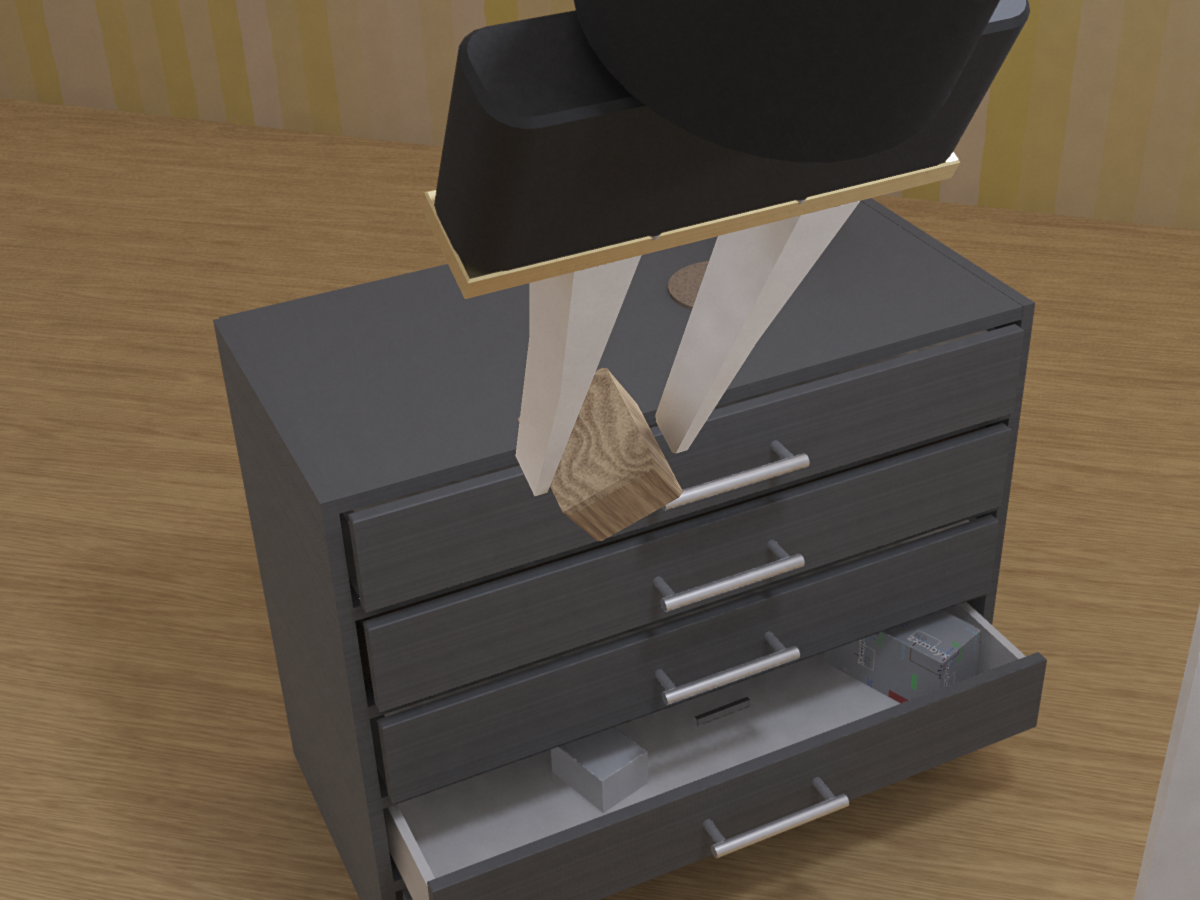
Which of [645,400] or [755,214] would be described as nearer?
[755,214]

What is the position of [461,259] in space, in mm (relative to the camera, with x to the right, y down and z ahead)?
(-26, -36, 299)

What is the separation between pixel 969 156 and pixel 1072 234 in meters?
0.213

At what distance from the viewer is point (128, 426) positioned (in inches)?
84.14

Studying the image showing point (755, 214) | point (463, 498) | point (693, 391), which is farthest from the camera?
point (463, 498)

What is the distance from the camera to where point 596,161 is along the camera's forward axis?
0.919 feet

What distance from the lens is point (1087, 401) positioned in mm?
2115

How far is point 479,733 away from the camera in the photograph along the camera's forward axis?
1.256 meters

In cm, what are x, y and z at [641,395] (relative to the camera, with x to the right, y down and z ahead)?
(3.2, -4.2, 120.7)

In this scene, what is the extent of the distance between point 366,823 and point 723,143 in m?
1.101

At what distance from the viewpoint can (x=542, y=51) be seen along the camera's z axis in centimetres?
27.2

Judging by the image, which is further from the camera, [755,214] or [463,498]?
[463,498]

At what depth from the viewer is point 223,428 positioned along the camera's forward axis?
83.68 inches

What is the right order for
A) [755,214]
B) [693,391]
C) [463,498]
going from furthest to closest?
[463,498]
[693,391]
[755,214]

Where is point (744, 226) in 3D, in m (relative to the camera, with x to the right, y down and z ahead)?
(0.029, -0.046, 0.323)

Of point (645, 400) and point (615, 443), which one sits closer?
point (615, 443)

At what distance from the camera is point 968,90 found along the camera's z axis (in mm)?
313

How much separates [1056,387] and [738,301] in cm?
187.8

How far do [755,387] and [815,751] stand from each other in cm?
32.0

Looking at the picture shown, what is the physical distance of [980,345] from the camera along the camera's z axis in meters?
1.290

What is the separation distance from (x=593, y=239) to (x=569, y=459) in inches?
4.32

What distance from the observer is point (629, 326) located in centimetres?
129.9

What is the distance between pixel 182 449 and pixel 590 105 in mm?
1898
